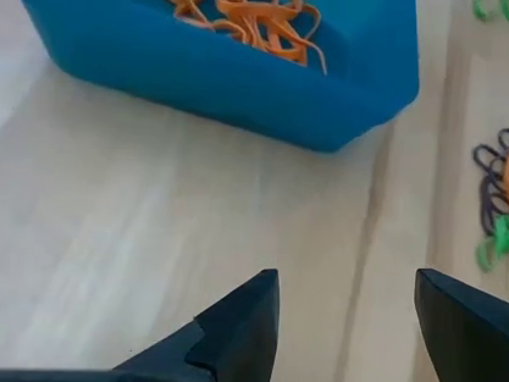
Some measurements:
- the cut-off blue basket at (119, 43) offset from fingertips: 9.3 centimeters left / 7.1 centimeters up / 8.8 centimeters forward
